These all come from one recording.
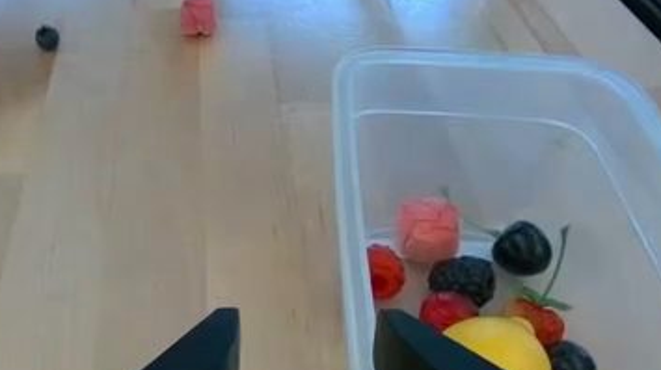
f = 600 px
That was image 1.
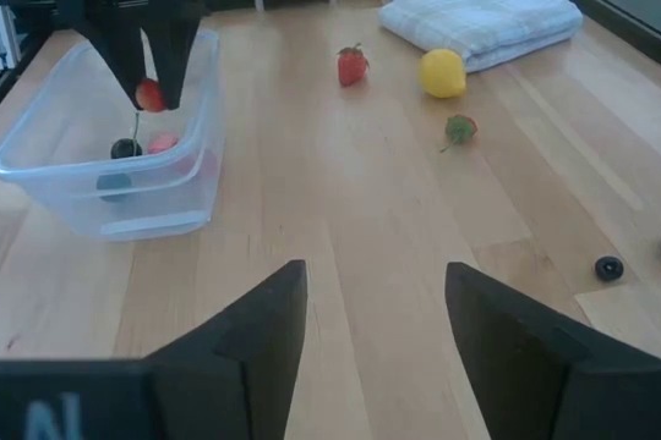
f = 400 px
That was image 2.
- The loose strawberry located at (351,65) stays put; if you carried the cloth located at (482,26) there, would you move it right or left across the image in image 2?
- Left
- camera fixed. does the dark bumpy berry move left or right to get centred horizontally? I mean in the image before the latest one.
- Left
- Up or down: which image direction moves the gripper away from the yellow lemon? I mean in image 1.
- Up
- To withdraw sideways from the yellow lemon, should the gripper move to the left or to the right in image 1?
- Left
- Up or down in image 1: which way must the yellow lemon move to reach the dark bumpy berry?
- Up
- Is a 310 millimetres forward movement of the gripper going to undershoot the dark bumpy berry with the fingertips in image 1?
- No
